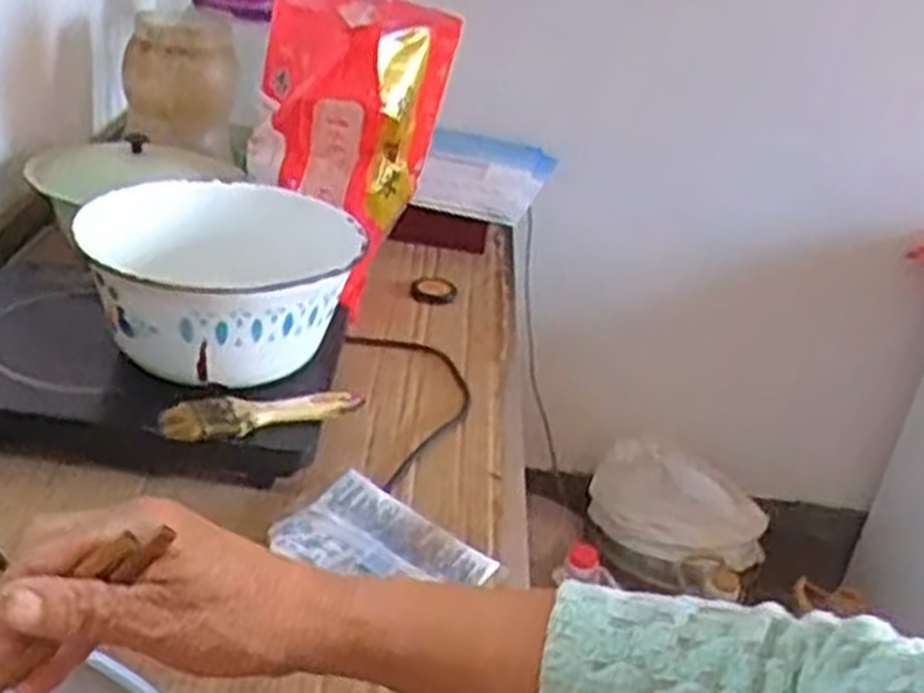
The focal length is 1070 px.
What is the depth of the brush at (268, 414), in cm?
88.1
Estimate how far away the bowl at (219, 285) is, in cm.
98.0
